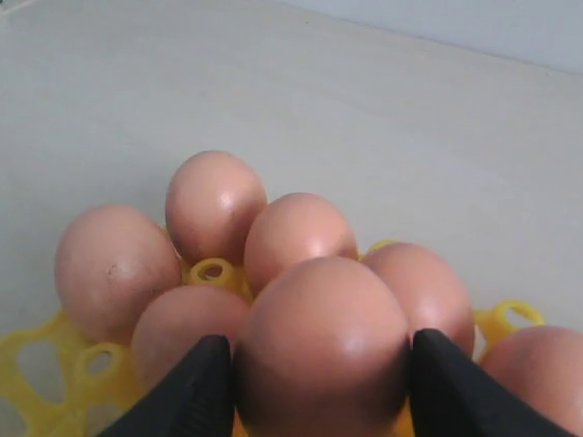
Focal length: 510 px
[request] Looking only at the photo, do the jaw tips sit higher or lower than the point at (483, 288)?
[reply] lower
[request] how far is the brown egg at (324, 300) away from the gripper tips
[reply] ~0.023 meters
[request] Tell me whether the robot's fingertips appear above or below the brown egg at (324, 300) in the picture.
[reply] below
